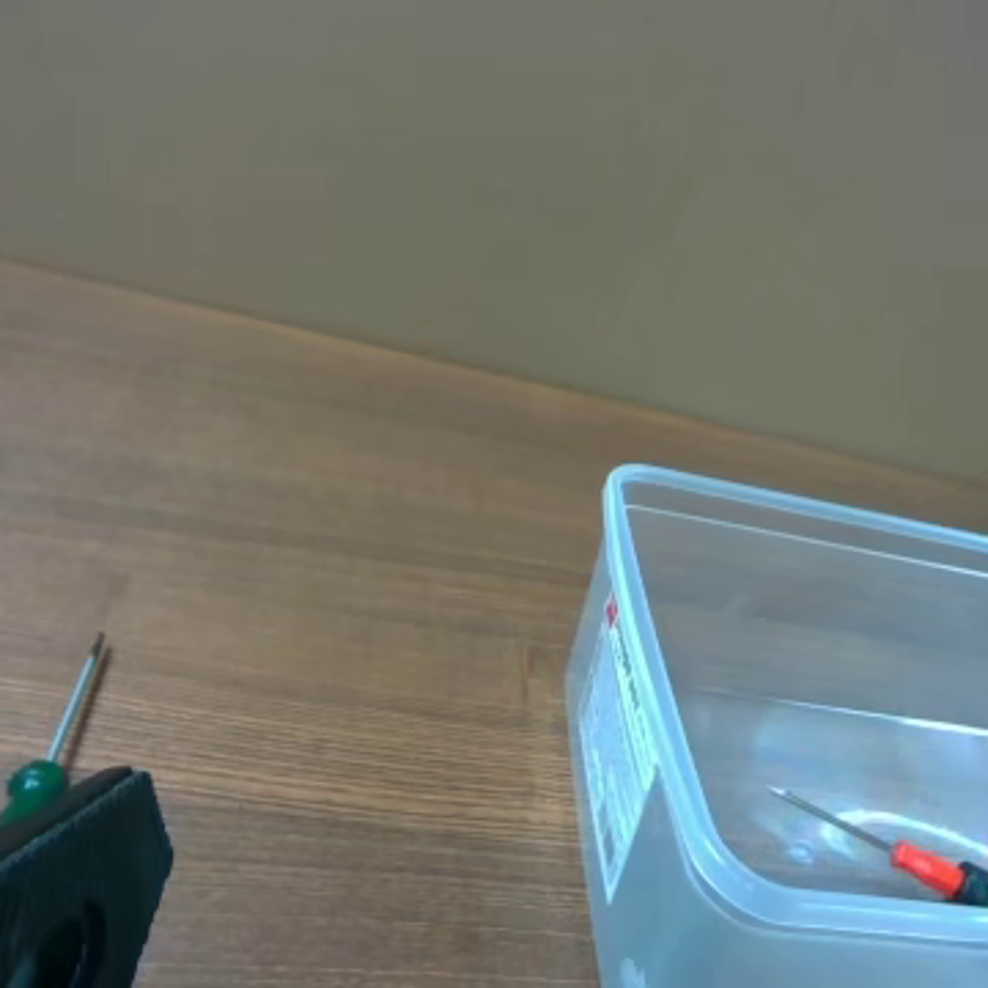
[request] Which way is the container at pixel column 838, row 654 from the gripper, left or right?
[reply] right
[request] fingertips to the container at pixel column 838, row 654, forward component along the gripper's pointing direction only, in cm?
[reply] 24.9
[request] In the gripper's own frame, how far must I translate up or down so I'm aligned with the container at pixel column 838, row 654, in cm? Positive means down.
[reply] 16.1
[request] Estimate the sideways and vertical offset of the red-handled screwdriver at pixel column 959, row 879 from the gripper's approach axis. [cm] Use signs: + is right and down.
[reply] [13.8, 20.4]
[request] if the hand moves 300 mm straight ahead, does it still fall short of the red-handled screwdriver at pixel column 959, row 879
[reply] no
